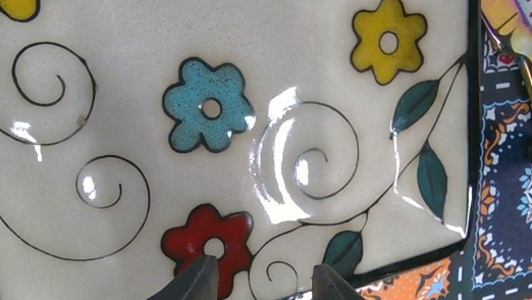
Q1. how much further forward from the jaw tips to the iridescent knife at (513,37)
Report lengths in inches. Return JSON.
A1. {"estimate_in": 4.7}

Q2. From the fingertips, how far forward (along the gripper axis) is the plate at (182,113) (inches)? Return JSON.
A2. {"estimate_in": 2.2}

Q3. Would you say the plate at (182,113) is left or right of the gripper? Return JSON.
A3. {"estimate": "left"}

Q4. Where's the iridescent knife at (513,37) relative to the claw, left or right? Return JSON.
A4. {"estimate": "right"}

